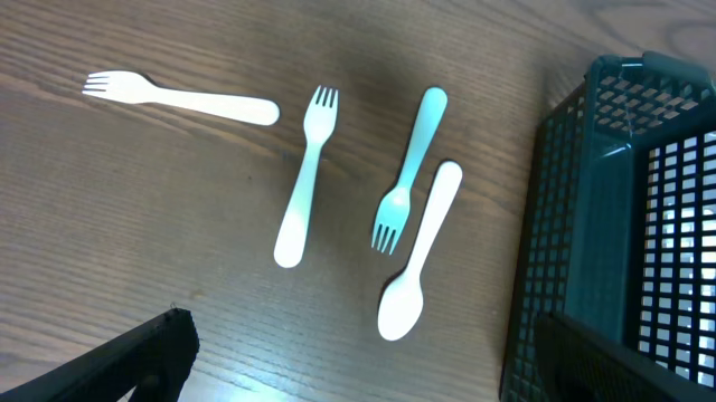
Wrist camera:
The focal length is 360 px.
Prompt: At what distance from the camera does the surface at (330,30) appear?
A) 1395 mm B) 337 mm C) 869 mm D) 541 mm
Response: B) 337 mm

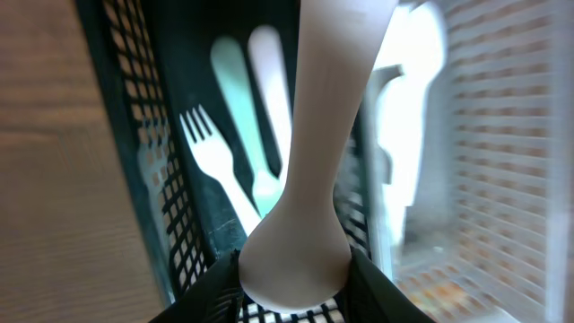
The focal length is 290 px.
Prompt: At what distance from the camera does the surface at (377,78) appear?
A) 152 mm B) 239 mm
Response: B) 239 mm

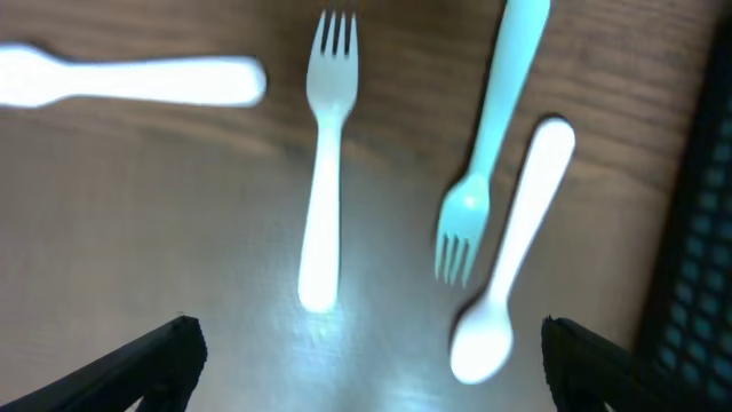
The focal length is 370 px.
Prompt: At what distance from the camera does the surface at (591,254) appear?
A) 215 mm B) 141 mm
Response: A) 215 mm

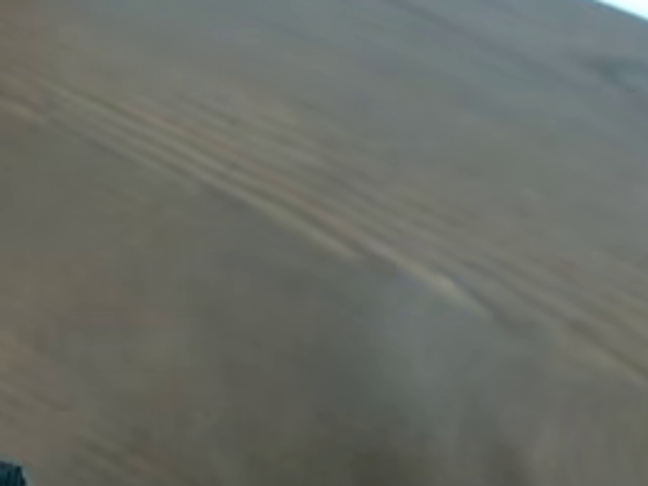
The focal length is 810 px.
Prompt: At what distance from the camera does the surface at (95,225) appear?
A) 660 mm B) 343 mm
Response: B) 343 mm

